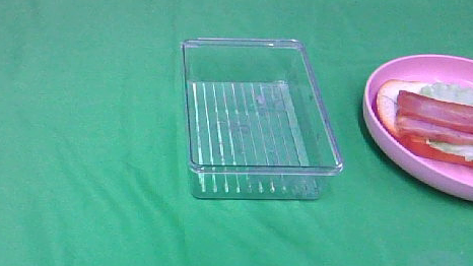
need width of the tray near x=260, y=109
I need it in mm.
The tray near x=260, y=109: about 141 mm.
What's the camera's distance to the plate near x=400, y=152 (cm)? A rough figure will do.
48 cm from the camera.
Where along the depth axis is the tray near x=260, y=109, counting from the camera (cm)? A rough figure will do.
Roughly 55 cm from the viewpoint.
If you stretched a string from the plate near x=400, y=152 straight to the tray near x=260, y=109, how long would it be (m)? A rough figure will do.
roughly 0.15 m
